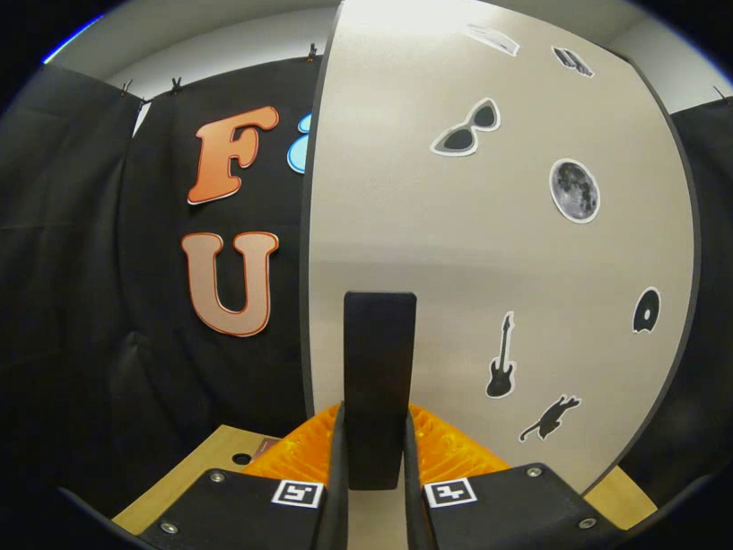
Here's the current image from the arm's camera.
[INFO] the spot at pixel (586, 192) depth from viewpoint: 15 centimetres
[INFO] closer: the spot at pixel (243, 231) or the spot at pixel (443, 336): the spot at pixel (443, 336)
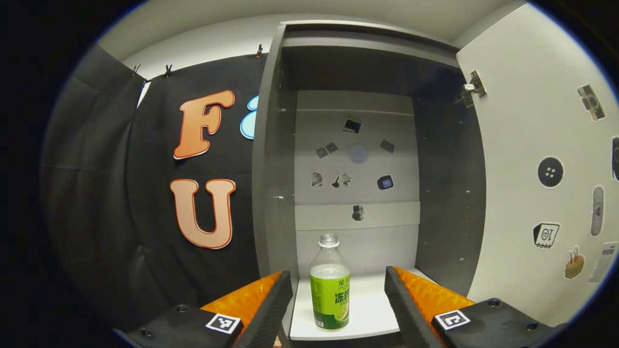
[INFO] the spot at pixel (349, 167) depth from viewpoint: 55 centimetres
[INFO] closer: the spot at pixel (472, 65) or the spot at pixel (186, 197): the spot at pixel (472, 65)
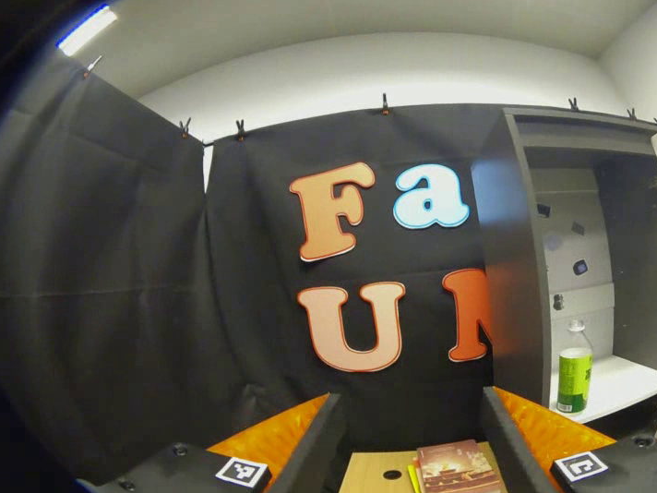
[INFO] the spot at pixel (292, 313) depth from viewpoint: 93 centimetres
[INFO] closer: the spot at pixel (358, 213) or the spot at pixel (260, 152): the spot at pixel (358, 213)
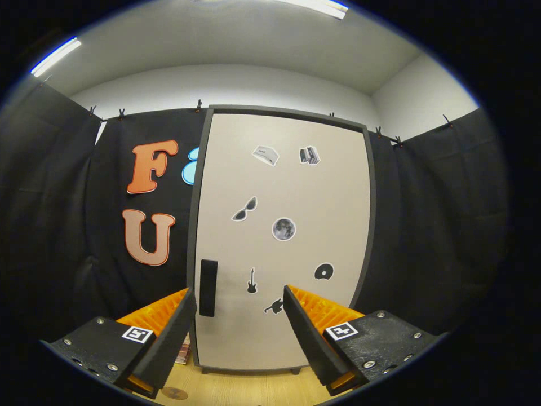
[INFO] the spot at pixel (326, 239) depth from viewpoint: 35 centimetres
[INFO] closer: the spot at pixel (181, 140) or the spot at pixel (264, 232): the spot at pixel (264, 232)
